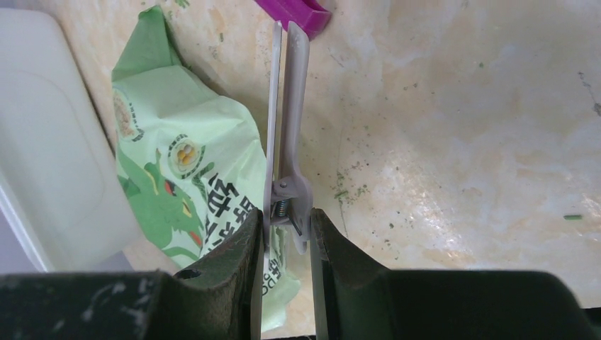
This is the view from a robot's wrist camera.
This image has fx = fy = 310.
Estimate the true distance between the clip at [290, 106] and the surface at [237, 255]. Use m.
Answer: Roughly 0.068m
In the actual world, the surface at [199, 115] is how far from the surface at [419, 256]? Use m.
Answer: Roughly 0.178m
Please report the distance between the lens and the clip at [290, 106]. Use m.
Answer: Roughly 0.131m
